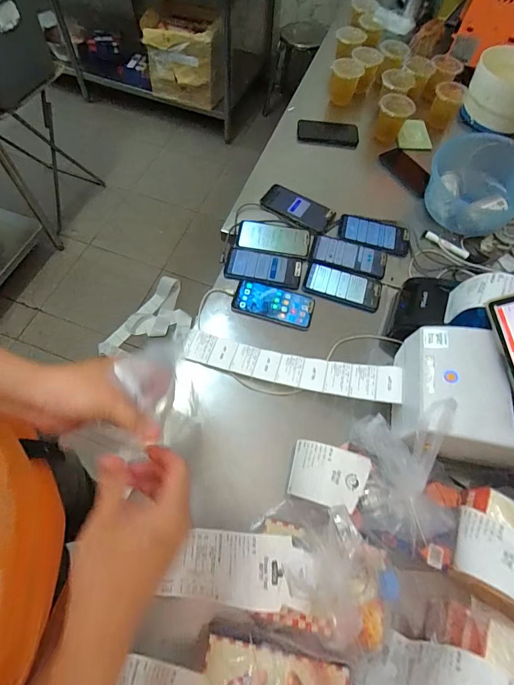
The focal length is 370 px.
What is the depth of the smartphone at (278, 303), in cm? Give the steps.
Edge pixels: (234, 295), (312, 316)
Physical size across the line of sight ≈ 16.5 cm
Size in pixels = √((312 − 234)² + (316 − 295)²) = 81 px
Distance = focal length × physical size ÷ size in pixels = 370 × 16.5 ÷ 81 = 75.4 cm
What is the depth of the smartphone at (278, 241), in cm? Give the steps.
Edge pixels: (236, 232), (311, 244)
Physical size across the line of sight ≈ 17.0 cm
Size in pixels = √((311 − 236)² + (244 − 232)²) = 76 px
Distance = focal length × physical size ÷ size in pixels = 370 × 17.0 ÷ 76 = 82.8 cm
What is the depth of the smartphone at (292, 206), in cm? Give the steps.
Edge pixels: (264, 194), (332, 225)
Physical size across the line of sight ≈ 17.5 cm
Size in pixels = √((332 − 264)² + (225 − 194)²) = 75 px
Distance = focal length × physical size ÷ size in pixels = 370 × 17.5 ÷ 75 = 86.3 cm
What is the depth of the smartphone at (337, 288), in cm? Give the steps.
Edge pixels: (305, 276), (379, 299)
Physical size across the line of sight ≈ 16.7 cm
Size in pixels = √((379 − 305)² + (299 − 276)²) = 77 px
Distance = focal length × physical size ÷ size in pixels = 370 × 16.7 ÷ 77 = 80.2 cm
